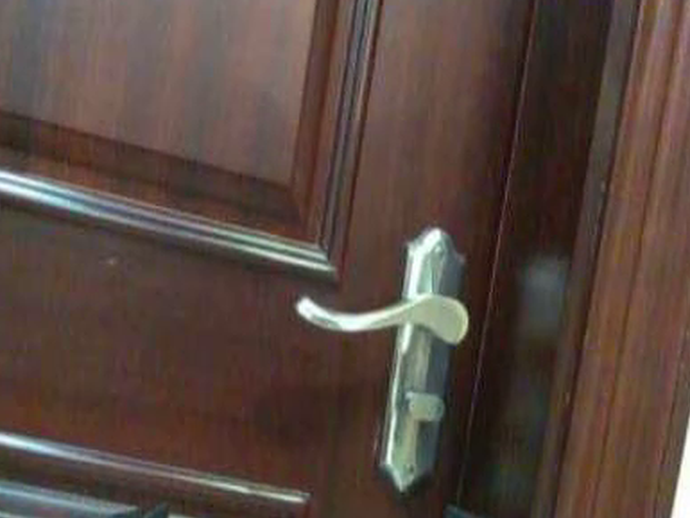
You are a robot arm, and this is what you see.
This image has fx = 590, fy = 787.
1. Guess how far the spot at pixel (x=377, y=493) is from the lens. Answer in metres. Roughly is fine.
about 0.43 metres
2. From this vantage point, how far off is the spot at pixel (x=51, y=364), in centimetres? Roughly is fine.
about 38 centimetres
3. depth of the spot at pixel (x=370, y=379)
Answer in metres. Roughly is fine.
about 0.43 metres
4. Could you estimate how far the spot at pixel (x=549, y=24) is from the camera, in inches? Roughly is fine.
about 17 inches
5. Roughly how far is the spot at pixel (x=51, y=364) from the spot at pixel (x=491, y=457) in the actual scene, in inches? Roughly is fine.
about 12 inches
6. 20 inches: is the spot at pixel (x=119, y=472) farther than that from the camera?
no
